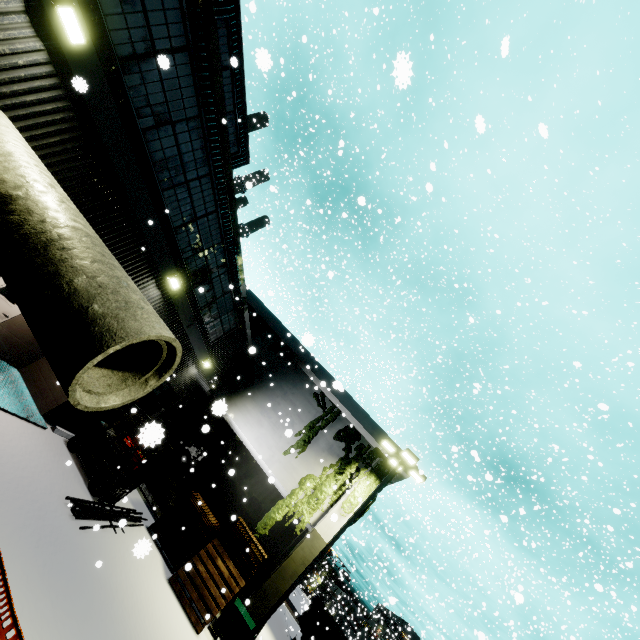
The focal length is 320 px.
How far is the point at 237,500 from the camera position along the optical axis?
752 inches

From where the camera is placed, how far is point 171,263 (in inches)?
377

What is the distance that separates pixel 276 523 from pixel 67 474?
12823mm

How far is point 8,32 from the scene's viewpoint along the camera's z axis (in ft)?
15.1

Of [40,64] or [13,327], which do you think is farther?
[13,327]

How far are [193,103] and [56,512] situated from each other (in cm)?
1008

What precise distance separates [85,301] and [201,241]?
7.49 metres

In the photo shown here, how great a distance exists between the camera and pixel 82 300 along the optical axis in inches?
119

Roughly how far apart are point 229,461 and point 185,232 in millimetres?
15913

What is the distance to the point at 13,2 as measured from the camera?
4473mm

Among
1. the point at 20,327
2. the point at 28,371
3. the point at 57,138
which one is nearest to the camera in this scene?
the point at 57,138

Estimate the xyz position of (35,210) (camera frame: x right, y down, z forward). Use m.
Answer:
(-3.18, -1.22, 3.58)

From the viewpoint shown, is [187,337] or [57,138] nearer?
[57,138]

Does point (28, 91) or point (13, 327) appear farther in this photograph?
point (13, 327)

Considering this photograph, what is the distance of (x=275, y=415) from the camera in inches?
714

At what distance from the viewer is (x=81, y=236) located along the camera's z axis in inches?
142

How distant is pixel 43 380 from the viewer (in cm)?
1071

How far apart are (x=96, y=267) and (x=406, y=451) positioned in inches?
563

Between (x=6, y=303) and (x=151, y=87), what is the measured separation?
7.46 metres

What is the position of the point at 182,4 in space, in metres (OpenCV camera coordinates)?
(-2.49, -5.71, 5.79)

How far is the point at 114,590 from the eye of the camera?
780cm

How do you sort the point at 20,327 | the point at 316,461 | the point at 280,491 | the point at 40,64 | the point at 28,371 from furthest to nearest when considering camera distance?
1. the point at 280,491
2. the point at 316,461
3. the point at 28,371
4. the point at 20,327
5. the point at 40,64

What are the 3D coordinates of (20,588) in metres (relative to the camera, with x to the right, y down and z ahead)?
(-4.99, 4.48, 5.34)
